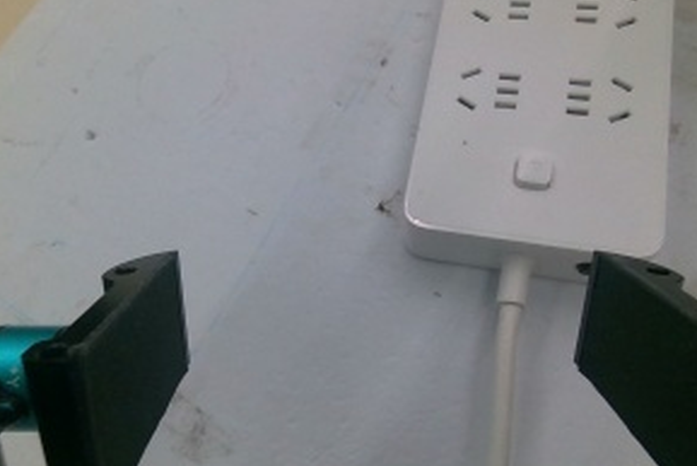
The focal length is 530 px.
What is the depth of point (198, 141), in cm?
25.0
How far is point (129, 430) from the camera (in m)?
0.08
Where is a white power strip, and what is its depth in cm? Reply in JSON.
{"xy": [543, 148], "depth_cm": 18.6}
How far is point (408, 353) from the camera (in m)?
0.20
